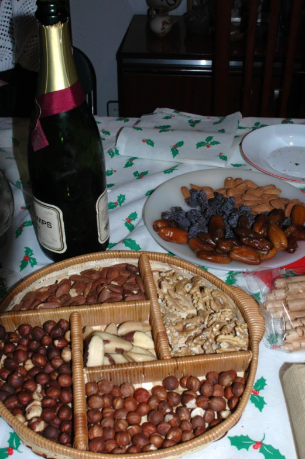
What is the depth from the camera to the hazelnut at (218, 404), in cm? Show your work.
Edge pixels: (208, 404), (226, 404)
Real size parallel to the image plane: about 1.9 cm
Size in the image = 226 - 208 = 18 px
Focal length: about 430 px
Distance = focal length * real size / size in the image = 430 * 1.9 / 18 = 45.4 cm
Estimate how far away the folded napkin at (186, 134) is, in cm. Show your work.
Edge pixels: (118, 133), (233, 140)
Real size parallel to the image plane: about 26.3 cm
Size in the image = sqrt((233 - 118)^2 + (140 - 133)^2) = 115 px
Distance = focal length * real size / size in the image = 430 * 26.3 / 115 = 98.3 cm
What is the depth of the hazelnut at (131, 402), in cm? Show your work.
Edge pixels: (130, 396), (130, 411)
Real size parallel to the image plane: about 1.7 cm
Size in the image = 411 - 396 = 15 px
Distance = focal length * real size / size in the image = 430 * 1.7 / 15 = 48.7 cm
